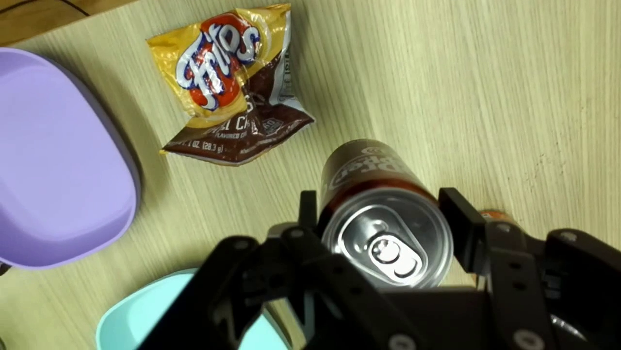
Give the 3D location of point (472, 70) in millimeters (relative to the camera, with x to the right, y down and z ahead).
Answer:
(125, -79, 280)

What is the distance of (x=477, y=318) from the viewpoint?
84 mm

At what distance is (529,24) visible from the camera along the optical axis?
26.6 cm

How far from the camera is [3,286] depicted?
387 millimetres

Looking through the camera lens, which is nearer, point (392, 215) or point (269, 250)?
point (269, 250)

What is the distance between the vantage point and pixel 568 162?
0.296 meters

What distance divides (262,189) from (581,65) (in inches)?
10.88

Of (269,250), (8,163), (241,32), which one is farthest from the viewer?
(8,163)

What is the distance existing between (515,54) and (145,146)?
1.051 feet

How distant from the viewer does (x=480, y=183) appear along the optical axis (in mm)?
309

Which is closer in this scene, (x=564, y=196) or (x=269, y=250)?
(x=269, y=250)

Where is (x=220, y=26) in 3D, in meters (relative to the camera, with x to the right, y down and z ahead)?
(-0.067, -0.104, 0.256)

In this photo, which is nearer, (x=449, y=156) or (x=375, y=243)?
(x=375, y=243)

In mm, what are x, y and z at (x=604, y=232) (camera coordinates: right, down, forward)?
(258, 54, 314)

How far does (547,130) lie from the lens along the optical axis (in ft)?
0.949

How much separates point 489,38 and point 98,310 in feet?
1.524

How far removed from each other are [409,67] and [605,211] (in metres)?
0.213

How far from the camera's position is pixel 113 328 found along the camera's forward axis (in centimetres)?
37.3

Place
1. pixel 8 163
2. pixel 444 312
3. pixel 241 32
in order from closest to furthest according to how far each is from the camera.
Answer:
pixel 444 312
pixel 241 32
pixel 8 163

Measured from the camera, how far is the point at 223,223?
1.122 ft

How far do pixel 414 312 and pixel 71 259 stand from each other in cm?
35.4

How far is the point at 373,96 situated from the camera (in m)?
0.293

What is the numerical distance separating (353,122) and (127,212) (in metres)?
0.227
